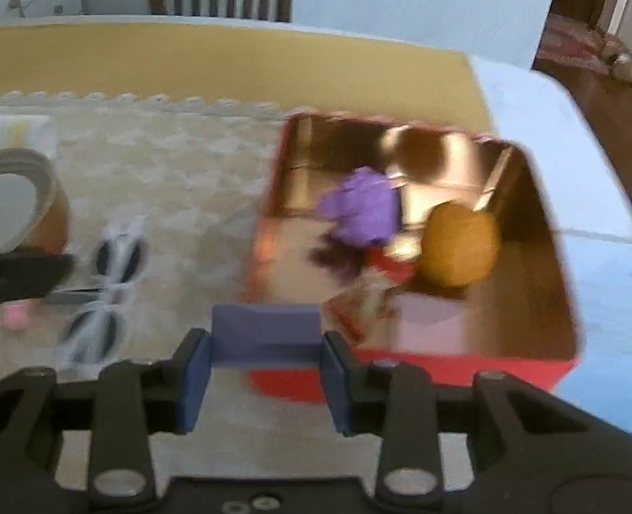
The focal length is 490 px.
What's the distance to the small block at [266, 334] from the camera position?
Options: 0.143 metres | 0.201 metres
0.143 metres
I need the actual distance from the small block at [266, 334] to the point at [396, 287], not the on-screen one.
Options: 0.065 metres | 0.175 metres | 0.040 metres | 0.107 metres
0.175 metres
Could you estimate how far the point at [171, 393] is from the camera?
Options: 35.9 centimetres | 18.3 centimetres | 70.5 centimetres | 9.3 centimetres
9.3 centimetres
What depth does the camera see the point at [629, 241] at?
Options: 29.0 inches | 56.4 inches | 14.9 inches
14.9 inches
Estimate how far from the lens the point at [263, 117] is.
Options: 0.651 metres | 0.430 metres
0.430 metres
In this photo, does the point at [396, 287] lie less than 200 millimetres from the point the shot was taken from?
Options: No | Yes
No
